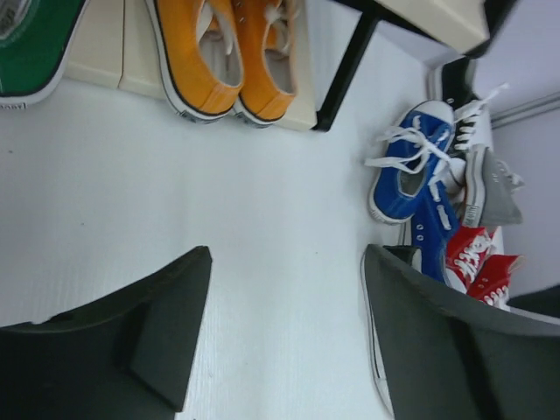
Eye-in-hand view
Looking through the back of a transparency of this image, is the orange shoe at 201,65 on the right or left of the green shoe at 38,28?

left

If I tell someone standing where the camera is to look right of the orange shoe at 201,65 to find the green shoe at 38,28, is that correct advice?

no

